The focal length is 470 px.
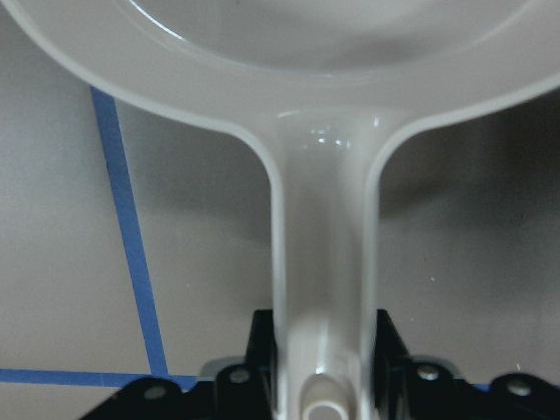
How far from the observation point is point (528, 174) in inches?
7.42

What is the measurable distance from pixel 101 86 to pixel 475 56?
122 millimetres

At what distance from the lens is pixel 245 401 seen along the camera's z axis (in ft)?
0.323

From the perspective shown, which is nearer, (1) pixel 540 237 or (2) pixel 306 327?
(2) pixel 306 327

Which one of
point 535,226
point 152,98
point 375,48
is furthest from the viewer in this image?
point 535,226

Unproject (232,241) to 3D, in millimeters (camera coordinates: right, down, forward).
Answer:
(-22, 15, 217)

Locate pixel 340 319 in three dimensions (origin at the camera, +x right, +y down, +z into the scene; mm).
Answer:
(20, 36, 155)

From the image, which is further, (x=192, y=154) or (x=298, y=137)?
(x=192, y=154)

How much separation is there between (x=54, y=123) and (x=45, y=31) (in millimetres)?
78

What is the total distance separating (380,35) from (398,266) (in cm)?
9.9

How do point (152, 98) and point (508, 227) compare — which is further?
point (508, 227)

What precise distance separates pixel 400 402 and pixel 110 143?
160 millimetres

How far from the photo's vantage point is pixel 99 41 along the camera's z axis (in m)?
0.153

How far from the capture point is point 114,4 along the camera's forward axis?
169 mm

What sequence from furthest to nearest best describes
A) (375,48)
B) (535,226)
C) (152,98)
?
(535,226), (375,48), (152,98)

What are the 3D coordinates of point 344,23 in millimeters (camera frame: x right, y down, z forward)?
(24, -69, 174)

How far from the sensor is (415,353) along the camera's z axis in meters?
0.226

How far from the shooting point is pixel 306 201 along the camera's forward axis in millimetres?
155

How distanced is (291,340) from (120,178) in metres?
0.111

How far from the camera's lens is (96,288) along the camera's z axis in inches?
9.30

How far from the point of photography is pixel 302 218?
0.511ft

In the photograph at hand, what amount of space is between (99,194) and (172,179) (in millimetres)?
37

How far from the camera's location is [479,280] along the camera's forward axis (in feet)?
0.683
